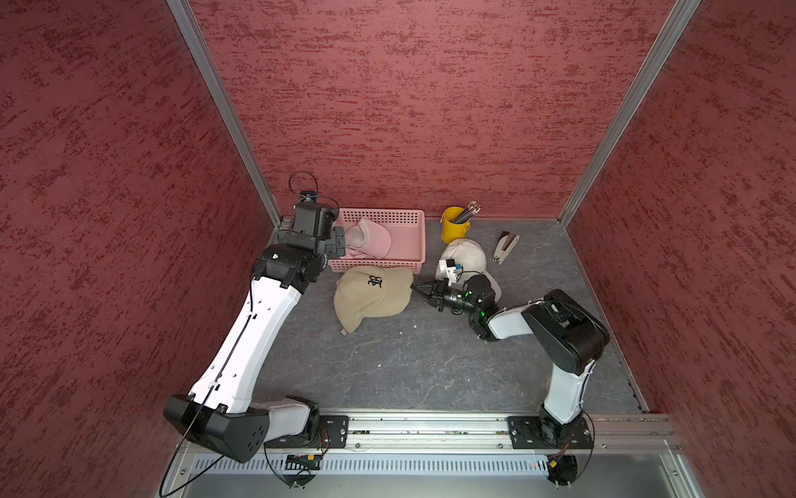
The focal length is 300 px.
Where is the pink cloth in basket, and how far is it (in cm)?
(366, 240), 113.5 cm
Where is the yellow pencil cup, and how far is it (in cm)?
(452, 231), 110.1 cm
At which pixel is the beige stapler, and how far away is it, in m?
(505, 243), 1.127 m
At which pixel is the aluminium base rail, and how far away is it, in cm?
(369, 433), 76.9 cm
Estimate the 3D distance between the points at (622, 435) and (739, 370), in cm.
30.5
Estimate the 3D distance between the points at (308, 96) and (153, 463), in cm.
98.9
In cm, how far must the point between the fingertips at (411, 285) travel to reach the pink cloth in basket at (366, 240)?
34.7
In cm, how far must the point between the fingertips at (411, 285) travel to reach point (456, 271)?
13.6
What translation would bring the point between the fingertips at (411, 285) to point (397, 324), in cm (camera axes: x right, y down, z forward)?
-4.3, 13.2, 7.7
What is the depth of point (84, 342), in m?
0.522
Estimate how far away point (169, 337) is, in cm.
71.1
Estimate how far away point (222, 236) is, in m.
0.909
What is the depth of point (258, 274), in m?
0.460
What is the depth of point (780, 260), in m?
0.546
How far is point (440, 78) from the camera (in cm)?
83.9
